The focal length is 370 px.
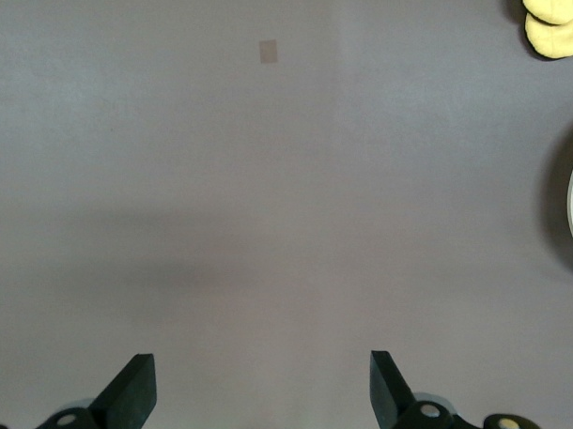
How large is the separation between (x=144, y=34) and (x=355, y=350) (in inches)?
22.51

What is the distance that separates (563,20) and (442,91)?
0.165m

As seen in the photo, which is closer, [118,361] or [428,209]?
[428,209]

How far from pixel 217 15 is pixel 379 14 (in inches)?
8.77

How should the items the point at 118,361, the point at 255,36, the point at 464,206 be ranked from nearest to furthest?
the point at 255,36 < the point at 464,206 < the point at 118,361

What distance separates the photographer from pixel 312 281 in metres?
0.567

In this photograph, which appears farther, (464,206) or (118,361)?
(118,361)

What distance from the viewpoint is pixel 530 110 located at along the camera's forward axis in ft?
1.708

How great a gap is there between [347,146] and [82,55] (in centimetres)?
39.5

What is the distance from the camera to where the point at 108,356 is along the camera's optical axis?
594 millimetres

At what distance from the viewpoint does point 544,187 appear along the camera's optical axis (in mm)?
540

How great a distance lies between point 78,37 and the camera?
507 mm

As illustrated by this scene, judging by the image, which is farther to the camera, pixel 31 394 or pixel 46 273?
pixel 31 394

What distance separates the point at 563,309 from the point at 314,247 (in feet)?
1.361

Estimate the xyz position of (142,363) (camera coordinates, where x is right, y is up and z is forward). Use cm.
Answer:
(-5.6, -5.8, 13.9)

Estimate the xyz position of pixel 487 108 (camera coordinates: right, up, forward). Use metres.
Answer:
(0.289, 0.152, 0.521)

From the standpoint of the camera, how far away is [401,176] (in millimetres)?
537

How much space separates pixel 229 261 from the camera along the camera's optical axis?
563 millimetres

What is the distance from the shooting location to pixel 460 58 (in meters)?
0.509

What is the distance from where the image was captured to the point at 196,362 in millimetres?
595

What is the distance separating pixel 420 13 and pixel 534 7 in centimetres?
14.0

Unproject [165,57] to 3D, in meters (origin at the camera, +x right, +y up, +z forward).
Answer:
(-0.169, 0.220, 0.511)

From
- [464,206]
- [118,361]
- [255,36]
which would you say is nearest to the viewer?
[255,36]
